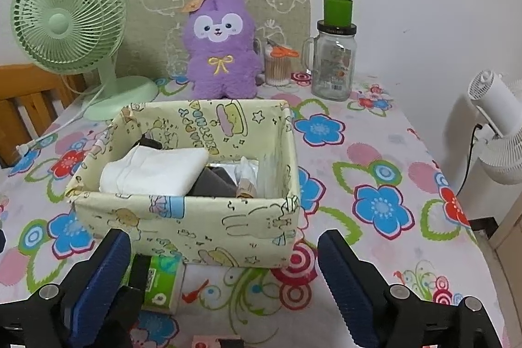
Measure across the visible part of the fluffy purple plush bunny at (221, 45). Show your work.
Real span ≈ 12.7 cm
Endpoints: (186, 49), (254, 42)
Span in the image = √((254 - 186)² + (49 - 42)²) = 68 px
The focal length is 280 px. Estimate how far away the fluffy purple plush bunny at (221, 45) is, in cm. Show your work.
Distance = focal length · real span / span in the image = 280 · 12.7 / 68 = 52.3 cm
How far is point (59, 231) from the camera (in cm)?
30.7
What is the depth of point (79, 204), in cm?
21.3
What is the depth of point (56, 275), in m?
0.257
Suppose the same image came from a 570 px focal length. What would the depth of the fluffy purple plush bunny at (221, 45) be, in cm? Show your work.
Distance = focal length · real span / span in the image = 570 · 12.7 / 68 = 106.5 cm
